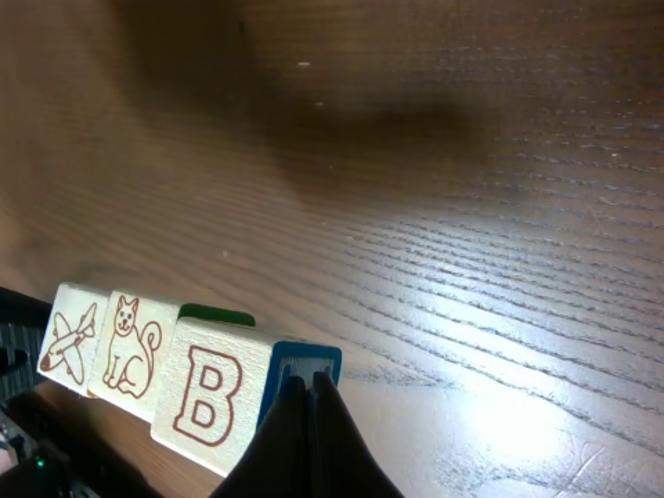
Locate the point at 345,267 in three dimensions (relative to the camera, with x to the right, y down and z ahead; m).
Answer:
(0.005, 0.008, 0.202)

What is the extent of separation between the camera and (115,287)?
30.7cm

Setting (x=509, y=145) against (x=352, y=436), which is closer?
(x=352, y=436)

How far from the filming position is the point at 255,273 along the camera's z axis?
23.2cm

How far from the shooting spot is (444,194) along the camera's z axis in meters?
0.171

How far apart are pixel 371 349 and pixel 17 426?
41.2 cm

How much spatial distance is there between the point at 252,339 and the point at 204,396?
0.018 meters

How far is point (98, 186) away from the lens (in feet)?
0.938

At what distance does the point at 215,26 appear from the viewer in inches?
8.02

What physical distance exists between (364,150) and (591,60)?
79mm

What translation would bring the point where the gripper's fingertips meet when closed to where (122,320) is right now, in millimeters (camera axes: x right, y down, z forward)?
(-50, -15, 25)

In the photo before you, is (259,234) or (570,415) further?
(259,234)

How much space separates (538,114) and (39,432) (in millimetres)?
491

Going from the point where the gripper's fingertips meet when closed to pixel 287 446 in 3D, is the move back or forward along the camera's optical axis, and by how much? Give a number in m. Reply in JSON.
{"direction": "back", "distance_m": 0.030}

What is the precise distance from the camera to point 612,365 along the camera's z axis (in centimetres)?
15.7

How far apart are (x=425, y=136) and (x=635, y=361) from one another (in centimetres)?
10.2

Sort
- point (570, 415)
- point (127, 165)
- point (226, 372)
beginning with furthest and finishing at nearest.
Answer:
point (127, 165)
point (570, 415)
point (226, 372)

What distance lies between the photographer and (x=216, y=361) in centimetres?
10.0

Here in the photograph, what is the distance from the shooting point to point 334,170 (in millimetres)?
192

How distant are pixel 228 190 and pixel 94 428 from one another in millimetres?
302

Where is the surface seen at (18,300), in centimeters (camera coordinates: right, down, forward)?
(-10.5, 1.7, 14.1)

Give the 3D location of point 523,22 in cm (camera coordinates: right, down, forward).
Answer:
(5.9, -7.1, 14.4)

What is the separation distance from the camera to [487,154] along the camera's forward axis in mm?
159

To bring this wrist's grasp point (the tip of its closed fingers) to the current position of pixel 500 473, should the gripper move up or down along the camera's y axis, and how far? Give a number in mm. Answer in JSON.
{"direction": "down", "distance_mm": 58}

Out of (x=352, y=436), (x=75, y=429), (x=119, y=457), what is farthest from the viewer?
(x=75, y=429)

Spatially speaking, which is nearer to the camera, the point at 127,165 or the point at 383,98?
the point at 383,98

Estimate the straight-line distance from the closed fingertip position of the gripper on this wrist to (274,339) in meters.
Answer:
0.016
